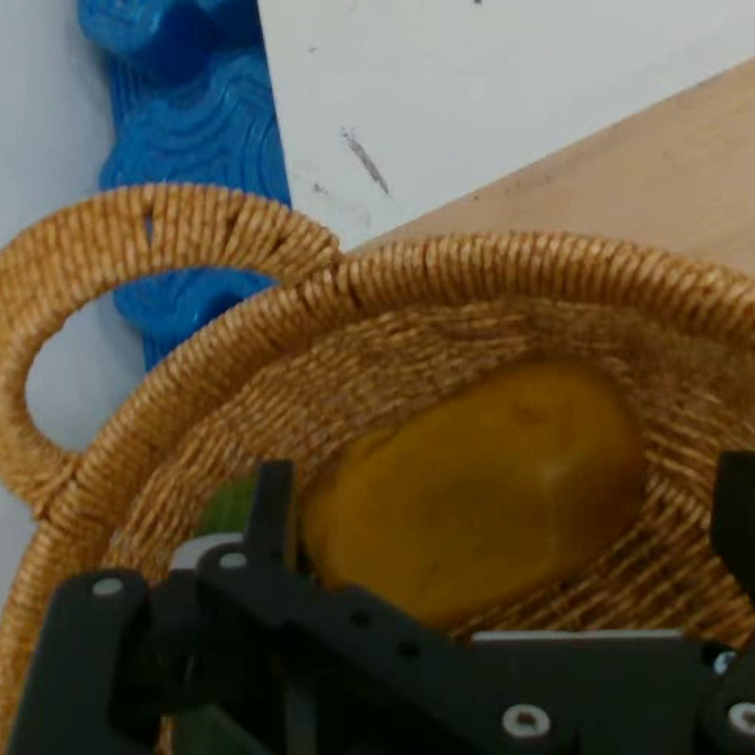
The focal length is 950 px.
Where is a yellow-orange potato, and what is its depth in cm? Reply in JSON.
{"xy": [480, 494], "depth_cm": 22.6}
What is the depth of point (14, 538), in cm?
38.5
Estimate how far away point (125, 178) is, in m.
0.456
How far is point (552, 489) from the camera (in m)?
0.219
